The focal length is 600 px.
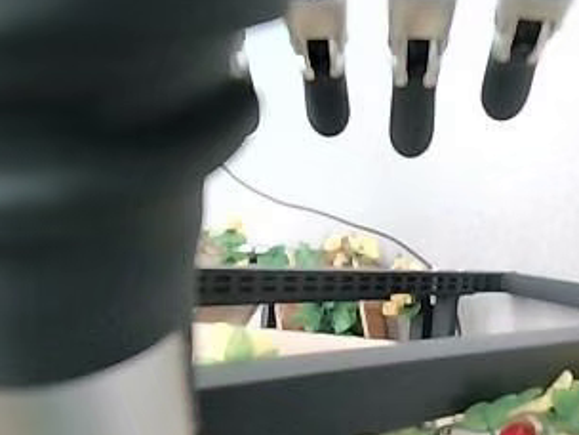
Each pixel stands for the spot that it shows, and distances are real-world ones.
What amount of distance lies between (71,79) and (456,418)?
297 millimetres

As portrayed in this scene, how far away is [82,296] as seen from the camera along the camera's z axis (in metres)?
0.07

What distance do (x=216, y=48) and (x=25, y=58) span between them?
0.02 m

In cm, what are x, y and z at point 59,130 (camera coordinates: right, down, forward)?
(-2.0, -0.8, 5.6)

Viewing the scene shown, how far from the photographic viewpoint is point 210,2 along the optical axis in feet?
0.18

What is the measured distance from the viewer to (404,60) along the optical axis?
0.517 ft

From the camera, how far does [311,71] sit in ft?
0.56

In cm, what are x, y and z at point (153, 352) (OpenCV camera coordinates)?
(-1.7, 1.7, 7.7)

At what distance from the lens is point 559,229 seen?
0.79m

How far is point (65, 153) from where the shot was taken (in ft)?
0.19

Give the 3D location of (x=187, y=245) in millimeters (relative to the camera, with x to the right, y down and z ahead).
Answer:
(-12, 3, 72)

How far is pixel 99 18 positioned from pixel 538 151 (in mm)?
869

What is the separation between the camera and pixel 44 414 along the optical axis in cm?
7.6

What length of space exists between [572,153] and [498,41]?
721 mm

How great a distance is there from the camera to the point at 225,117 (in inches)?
2.53

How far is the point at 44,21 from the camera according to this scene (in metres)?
0.05
